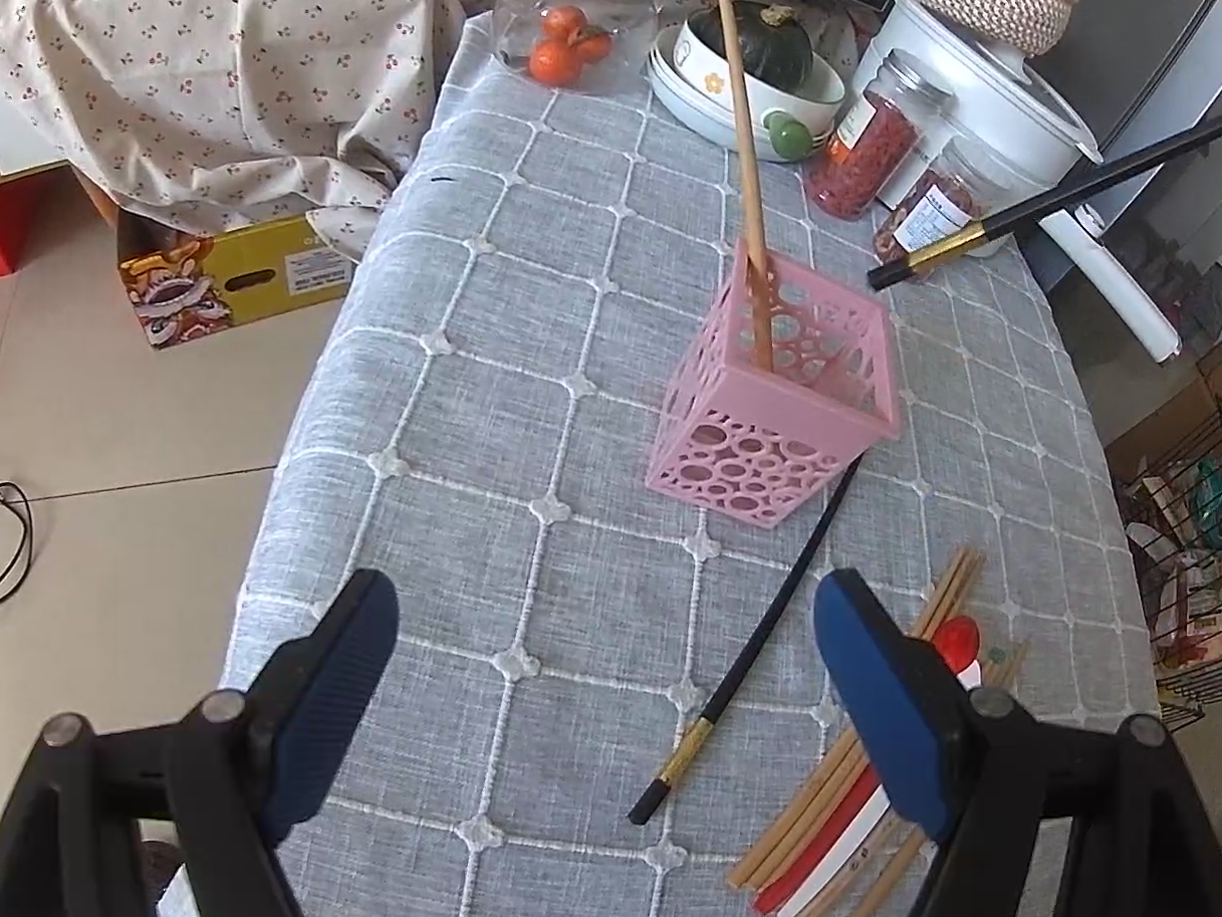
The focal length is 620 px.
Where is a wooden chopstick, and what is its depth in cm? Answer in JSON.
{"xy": [756, 244], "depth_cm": 23.9}
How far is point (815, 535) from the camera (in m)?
0.295
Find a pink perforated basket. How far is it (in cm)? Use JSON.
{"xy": [744, 443], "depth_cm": 24.3}
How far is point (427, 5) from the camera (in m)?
0.425
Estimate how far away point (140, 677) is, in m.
0.400
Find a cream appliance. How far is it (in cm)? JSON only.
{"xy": [1001, 98], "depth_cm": 35.6}
